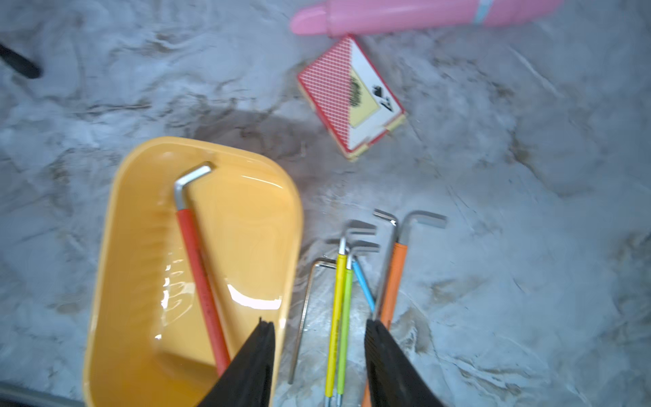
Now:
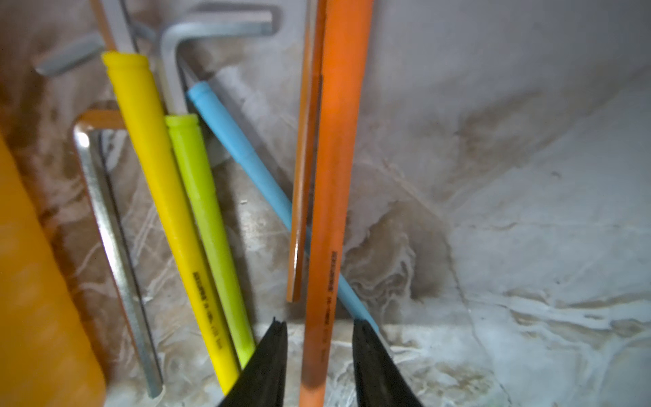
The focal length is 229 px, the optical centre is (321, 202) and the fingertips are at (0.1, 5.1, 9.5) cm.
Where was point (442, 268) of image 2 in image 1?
[427, 339]
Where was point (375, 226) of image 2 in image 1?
[402, 315]
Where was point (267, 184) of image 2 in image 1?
[368, 294]
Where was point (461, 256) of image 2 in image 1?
[435, 335]
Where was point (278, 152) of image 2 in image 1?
[372, 282]
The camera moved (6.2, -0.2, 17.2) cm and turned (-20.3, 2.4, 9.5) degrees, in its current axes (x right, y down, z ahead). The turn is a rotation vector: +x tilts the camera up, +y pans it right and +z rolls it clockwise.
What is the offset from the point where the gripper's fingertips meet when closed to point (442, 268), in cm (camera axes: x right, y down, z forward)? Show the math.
In image 1: (427, 339)
Lens distortion: small, but non-square pixels can throw off triangulation
Estimated depth ≈ 9.2 cm
Right of the camera ≈ 4.9 cm
Down from the camera ≈ 2.5 cm
From the fingertips = (right, down, depth) - fingertips = (4.9, 2.5, 9.2) - (0.1, 5.1, 9.5) = (4.8, -2.6, -0.3) cm
Between the fingers? no
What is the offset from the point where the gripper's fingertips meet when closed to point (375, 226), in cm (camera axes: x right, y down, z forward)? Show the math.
In image 1: (402, 315)
Lens distortion: small
With the camera's turn undone = (402, 315) rotated by (20.3, -2.4, -9.5) degrees = (394, 213)
Parallax in x = 394 - 375 = 19 px
Pixels from centre = 394 - 321 = 73 px
Depth = (focal length · move right - pixels from centre · move ahead) / parallax = (229 · 6.2 - 73 · 17.2) / 19 = (1419.8 - 1255.6) / 19 = 164.2 / 19 = 8.6 cm
Right of the camera = (x - centre x) · depth / focal length = (375 - 321) · 8.6 / 229 = 2.0 cm
Down from the camera = (y - centre y) · depth / focal length = (226 - 202) · 8.6 / 229 = 0.9 cm
From the fingertips = (right, down, depth) - fingertips = (2.0, 0.9, 8.6) - (0.1, 5.1, 9.5) = (1.9, -4.2, -0.9) cm
Between the fingers? no
